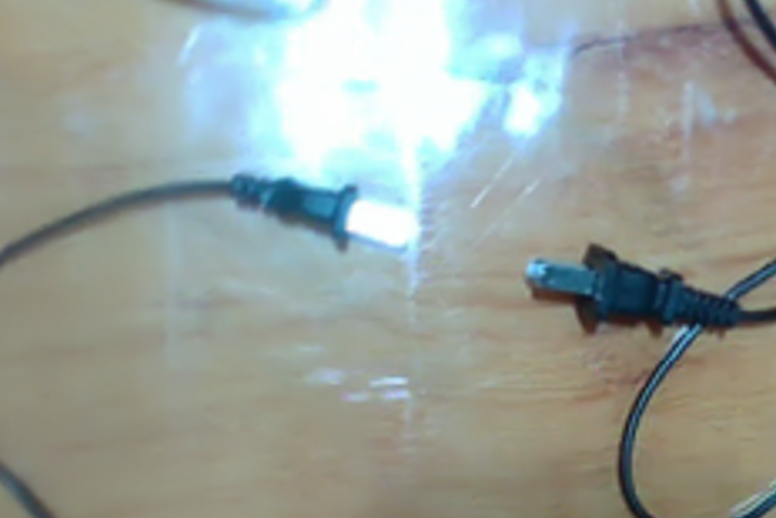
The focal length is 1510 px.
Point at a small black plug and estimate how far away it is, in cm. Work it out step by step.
Location: (623, 295)
Endpoints: (534, 264), (706, 327)
Span in pixels = sqrt((706 - 534)^2 + (327 - 264)^2) = 183 px
Real span ≈ 5.1 cm
Depth = focal length * real span / span in pixels = 1510 * 5.1 / 183 = 42.1 cm
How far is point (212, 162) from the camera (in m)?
0.425
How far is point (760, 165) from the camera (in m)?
0.423
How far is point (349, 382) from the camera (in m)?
0.428
